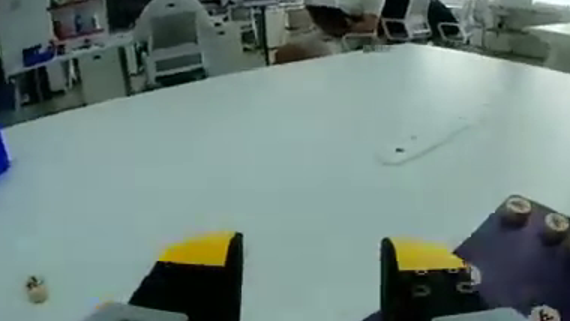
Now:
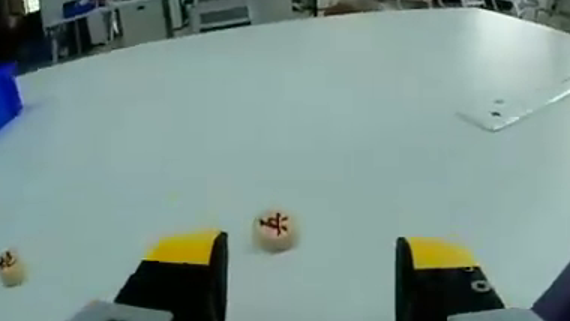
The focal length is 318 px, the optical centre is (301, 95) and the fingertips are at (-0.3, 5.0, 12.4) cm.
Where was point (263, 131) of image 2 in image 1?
[218, 175]
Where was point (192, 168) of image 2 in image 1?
[168, 207]
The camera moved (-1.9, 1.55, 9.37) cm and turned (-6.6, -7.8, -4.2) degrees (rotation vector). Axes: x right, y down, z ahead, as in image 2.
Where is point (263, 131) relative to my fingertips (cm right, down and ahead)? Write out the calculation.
Match in image 1: (218, 175)
Lens distortion: small
Corrected for the turn = (218, 175) rotated by (6.6, 7.8, 4.2) degrees = (260, 131)
Shift in x = 260 - 263 = -3 px, too small to triangulate
Estimated depth ≈ 29.3 cm
Right of the camera = (x - centre x) * depth / focal length = (263 - 301) * 29.3 / 318 = -3.5 cm
Down from the camera = (y - centre y) * depth / focal length = (131 - 95) * 29.3 / 318 = 3.3 cm
From the fingertips = (right, down, depth) - fingertips = (-3.5, 3.3, 29.3) - (-0.3, 5.0, 12.4) = (-3.2, -1.7, 16.9) cm
Would closing now pinch that exact spot? no
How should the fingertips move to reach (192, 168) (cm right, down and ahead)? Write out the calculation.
Match in image 1: (168, 207)
Lens distortion: too large to triangulate
Estimated depth ≈ 24.1 cm
Right of the camera ≈ -8.8 cm
Down from the camera ≈ 5.9 cm
From the fingertips = (right, down, depth) - fingertips = (-8.8, 5.9, 24.1) - (-0.3, 5.0, 12.4) = (-8.5, 0.9, 11.7) cm
Would closing now pinch that exact spot? no
